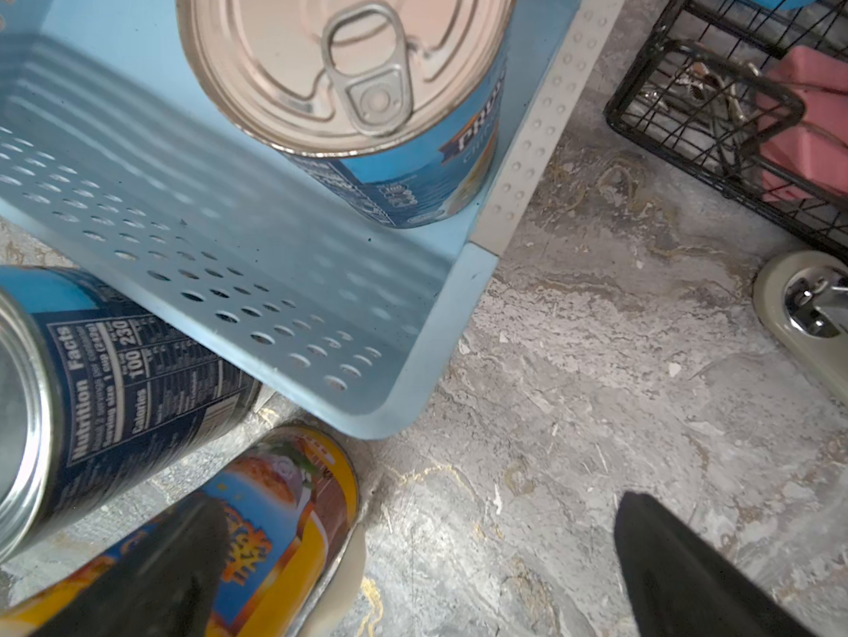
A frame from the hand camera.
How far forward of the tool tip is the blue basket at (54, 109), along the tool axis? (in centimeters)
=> 19.0 centimeters.
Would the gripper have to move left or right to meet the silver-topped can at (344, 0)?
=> Left.
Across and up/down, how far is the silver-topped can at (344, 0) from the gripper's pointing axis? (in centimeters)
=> 2.2 centimeters left, 9.7 centimeters up.
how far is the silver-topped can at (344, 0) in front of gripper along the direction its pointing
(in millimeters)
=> 62 millimeters.
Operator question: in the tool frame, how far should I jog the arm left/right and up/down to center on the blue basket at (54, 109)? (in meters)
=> 0.212 meters left, 0.056 meters up.
